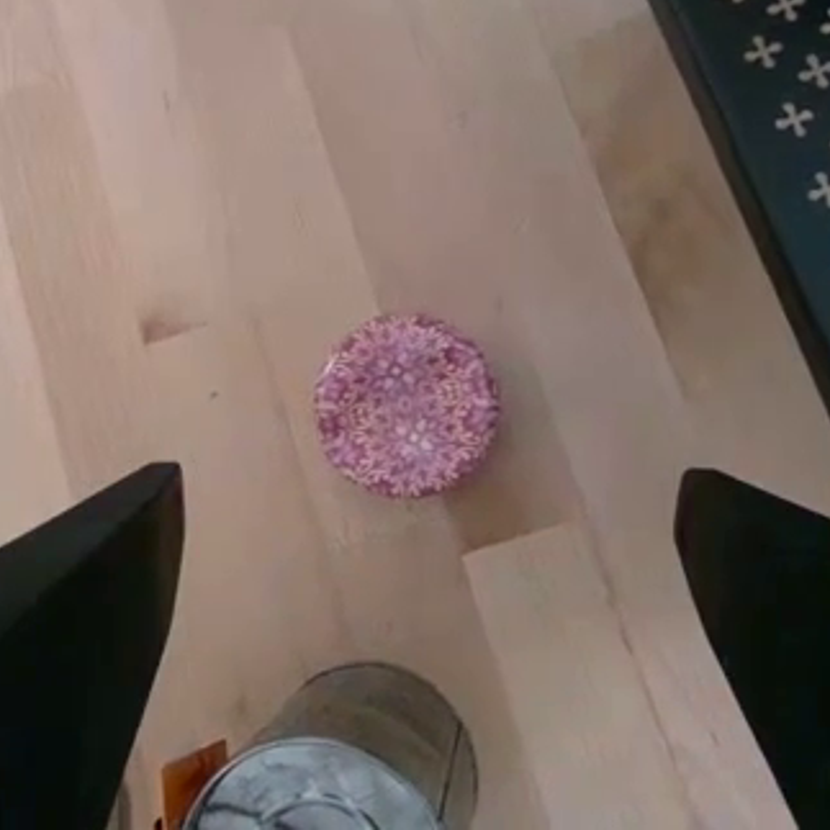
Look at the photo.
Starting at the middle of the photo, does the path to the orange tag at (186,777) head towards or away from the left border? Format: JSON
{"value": "towards"}
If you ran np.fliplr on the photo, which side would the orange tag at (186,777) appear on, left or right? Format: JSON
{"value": "right"}
